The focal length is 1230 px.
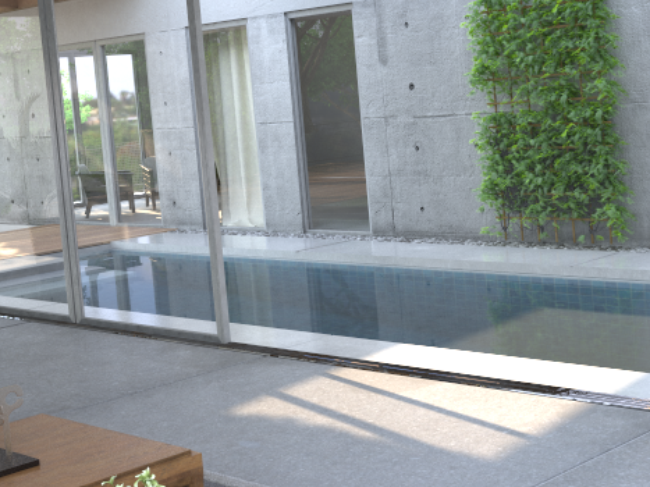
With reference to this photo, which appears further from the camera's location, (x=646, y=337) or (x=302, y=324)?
(x=302, y=324)

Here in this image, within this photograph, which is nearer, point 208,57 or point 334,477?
point 334,477

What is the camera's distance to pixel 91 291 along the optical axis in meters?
9.42

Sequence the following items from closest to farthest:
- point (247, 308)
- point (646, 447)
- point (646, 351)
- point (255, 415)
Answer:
point (646, 447) → point (255, 415) → point (646, 351) → point (247, 308)

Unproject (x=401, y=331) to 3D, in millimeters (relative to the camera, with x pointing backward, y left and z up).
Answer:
(-8408, -522, -596)

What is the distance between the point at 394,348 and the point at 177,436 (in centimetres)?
188

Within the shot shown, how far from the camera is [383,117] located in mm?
12724

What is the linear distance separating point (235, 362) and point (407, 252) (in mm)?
4238

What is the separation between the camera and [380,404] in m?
6.36

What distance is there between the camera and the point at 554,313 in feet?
27.9

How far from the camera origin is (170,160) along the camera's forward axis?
8435mm

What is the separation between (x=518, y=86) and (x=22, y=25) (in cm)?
437

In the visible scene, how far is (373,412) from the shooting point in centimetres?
621

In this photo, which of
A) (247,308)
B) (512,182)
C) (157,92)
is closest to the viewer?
(157,92)

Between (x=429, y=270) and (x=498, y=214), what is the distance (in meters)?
1.07

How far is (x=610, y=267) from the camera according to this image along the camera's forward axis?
9.70m

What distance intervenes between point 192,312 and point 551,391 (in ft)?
10.1

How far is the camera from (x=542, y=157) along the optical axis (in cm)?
1103

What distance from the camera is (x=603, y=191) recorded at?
10.5 m

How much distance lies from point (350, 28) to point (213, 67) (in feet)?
7.96

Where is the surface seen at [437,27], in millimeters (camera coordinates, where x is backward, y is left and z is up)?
(-11974, -1103, 2124)

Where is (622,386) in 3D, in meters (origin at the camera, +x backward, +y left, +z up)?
(-6.20, -1.51, -0.72)

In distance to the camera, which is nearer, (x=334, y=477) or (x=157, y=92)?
(x=334, y=477)
